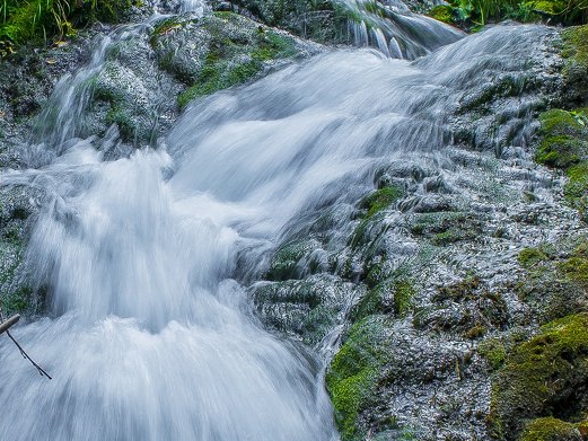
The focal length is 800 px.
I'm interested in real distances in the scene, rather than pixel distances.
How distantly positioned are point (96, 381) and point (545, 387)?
1825 millimetres

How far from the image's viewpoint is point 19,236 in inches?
165

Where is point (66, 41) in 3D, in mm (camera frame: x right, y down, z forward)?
(-1774, -1408, 6109)

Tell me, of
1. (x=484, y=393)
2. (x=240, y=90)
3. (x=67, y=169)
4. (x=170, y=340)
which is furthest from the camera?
(x=240, y=90)

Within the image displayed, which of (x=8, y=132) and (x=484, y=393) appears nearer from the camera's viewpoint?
(x=484, y=393)

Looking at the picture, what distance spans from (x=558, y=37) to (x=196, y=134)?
238 centimetres

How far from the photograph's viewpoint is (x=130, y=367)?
3631mm

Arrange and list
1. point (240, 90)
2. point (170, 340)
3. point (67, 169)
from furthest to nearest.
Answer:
point (240, 90)
point (67, 169)
point (170, 340)

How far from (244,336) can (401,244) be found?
2.89 feet

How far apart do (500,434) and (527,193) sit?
155 cm

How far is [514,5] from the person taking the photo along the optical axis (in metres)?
6.75

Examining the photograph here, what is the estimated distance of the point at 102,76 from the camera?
575 centimetres

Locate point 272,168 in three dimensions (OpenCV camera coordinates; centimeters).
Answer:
(-15, -33, 520)

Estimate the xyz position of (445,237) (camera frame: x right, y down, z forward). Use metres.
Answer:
(0.70, 0.08, 4.02)

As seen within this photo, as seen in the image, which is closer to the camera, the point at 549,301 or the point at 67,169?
the point at 549,301

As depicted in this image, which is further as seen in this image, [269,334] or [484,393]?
[269,334]

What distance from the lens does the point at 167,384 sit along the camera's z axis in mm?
3567

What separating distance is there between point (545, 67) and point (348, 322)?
2.31 m

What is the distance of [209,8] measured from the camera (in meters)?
6.95

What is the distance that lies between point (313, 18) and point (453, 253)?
11.8 feet

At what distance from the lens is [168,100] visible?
597cm

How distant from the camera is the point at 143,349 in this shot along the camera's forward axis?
3.78m

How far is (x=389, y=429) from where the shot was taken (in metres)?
3.26
